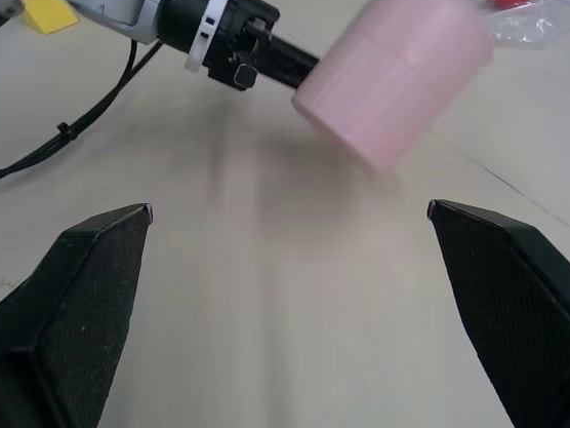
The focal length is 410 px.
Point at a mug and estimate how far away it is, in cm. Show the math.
Location: (393, 70)
Edges: (348, 28), (446, 106)
Size in the image = √((446 - 348)² + (106 - 28)²) = 125 px
Actual size ≈ 6.9 cm
Distance = focal length × actual size / size in the image = 410 × 6.9 / 125 = 22.6 cm
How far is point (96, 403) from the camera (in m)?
0.07
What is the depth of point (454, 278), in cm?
9.0
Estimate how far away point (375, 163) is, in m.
0.23
